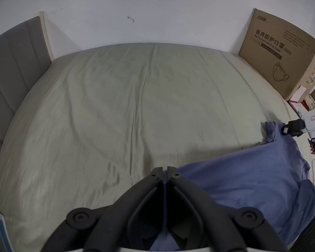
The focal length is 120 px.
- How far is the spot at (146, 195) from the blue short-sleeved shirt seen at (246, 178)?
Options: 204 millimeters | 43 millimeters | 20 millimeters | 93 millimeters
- 204 millimeters
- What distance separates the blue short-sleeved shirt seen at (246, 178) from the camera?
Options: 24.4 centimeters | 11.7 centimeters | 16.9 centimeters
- 16.9 centimeters
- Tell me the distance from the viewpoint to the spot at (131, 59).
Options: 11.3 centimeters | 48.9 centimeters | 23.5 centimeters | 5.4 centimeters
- 48.9 centimeters
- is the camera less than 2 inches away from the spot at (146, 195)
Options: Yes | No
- No
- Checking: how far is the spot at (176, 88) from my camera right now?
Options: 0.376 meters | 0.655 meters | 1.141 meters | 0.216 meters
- 0.376 meters
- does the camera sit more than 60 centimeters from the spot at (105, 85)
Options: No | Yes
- No
